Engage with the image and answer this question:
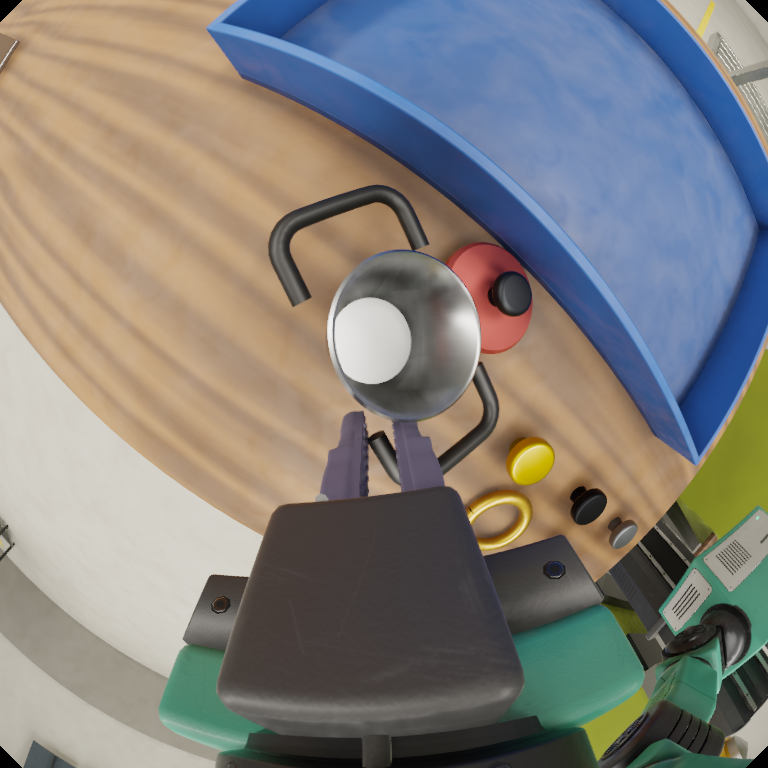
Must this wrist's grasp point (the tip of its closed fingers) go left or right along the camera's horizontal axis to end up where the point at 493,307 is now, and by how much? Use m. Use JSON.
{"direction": "right", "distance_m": 0.073}

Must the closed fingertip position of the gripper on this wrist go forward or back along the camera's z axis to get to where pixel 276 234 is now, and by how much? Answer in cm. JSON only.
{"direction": "back", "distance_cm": 4.7}

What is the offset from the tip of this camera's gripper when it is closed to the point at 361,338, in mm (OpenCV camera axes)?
(-11, -47, 17)

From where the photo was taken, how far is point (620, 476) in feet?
0.911

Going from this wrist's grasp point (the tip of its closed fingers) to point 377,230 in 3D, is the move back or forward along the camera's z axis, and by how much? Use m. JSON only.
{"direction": "forward", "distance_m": 0.029}

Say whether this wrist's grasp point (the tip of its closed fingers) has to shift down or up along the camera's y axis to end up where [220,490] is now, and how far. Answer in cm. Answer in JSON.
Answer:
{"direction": "down", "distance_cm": 7.9}

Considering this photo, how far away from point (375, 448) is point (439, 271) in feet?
0.302

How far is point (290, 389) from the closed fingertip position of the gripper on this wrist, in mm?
93

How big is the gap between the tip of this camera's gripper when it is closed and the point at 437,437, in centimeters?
9.4

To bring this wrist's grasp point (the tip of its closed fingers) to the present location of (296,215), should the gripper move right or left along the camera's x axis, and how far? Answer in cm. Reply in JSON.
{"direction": "left", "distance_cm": 3.6}

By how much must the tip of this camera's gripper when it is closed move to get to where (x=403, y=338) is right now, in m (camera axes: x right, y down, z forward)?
(0.015, -0.049, 0.028)

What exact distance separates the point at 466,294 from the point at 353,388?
0.075 m

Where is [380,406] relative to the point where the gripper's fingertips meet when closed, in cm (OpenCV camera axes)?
(0.1, -1.0, -2.3)

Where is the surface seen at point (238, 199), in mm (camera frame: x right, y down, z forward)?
(-103, -131, 182)

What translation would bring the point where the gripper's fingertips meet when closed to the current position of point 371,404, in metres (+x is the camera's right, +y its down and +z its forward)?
(-0.003, -0.012, -0.032)

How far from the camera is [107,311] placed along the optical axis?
20.0 centimetres

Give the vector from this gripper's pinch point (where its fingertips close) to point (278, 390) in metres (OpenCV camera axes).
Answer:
(-0.077, -0.015, 0.062)

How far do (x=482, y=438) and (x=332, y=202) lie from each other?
0.479ft

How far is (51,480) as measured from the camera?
1183mm

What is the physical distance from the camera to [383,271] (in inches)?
5.91
